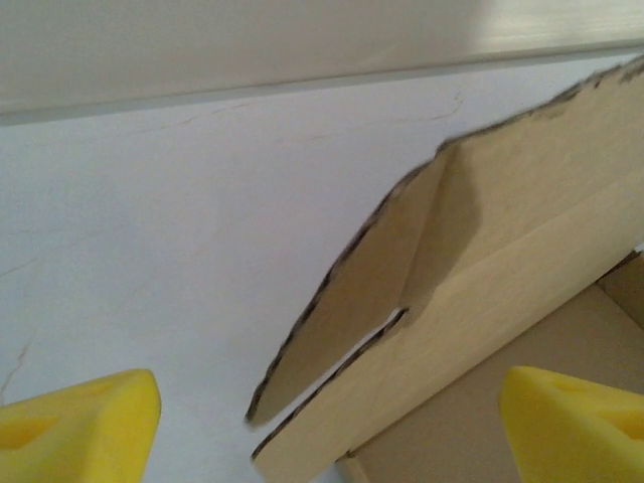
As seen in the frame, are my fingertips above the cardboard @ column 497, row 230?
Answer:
no
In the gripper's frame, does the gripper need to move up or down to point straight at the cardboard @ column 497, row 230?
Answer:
up
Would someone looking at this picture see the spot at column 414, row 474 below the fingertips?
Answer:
yes
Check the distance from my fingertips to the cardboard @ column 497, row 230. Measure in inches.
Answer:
2.1
